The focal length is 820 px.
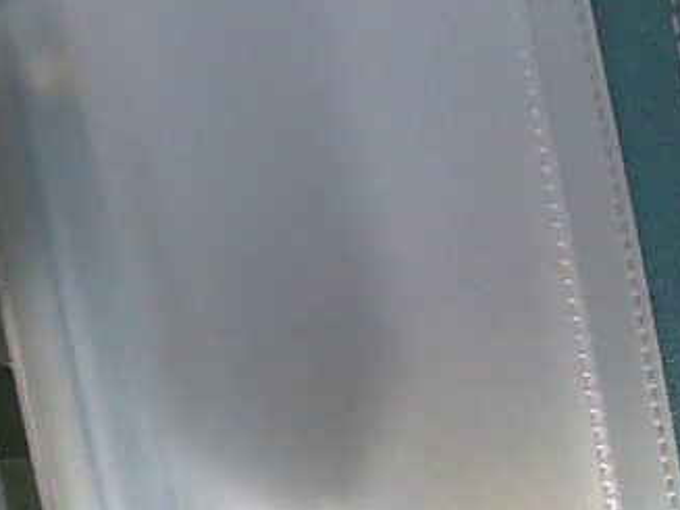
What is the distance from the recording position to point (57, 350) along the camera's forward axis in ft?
0.371

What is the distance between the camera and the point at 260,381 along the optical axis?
0.351ft

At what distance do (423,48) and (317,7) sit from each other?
14 mm

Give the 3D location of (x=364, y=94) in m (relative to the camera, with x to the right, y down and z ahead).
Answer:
(0.003, -0.020, 0.102)

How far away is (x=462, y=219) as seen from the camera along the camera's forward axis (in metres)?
0.100

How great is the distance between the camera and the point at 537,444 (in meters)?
0.100

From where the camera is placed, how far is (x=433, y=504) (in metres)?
0.103

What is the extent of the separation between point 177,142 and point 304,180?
0.018m

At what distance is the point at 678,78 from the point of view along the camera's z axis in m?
0.093

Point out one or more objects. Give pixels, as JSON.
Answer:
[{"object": "clear plastic sleeve", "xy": [319, 240]}]

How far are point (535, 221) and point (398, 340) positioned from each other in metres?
0.022

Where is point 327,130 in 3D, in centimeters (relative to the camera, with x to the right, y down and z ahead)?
(-0.2, -1.5, 10.3)

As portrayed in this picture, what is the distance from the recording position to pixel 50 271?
0.367 ft

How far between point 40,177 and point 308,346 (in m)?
0.043

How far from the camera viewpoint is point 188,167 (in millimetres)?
107
